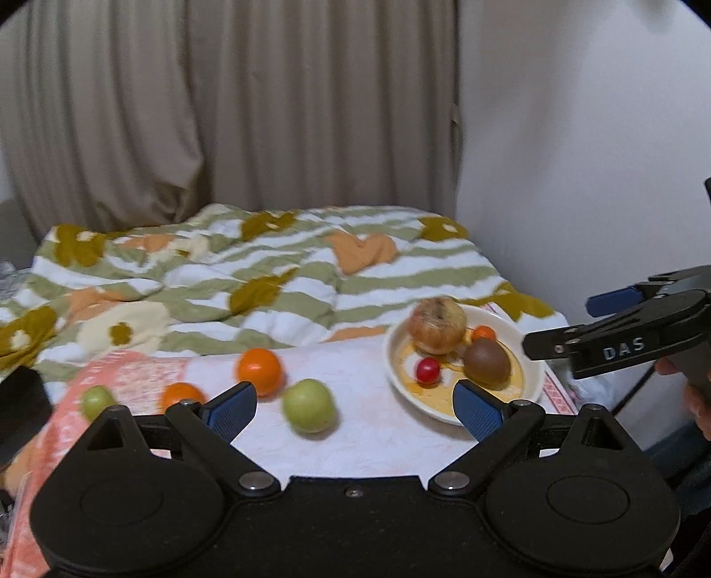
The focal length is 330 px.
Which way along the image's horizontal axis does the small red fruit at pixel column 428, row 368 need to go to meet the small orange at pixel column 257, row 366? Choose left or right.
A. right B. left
B

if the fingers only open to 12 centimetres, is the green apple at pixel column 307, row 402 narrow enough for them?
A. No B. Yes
B

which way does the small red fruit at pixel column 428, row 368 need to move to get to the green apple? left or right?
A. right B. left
B

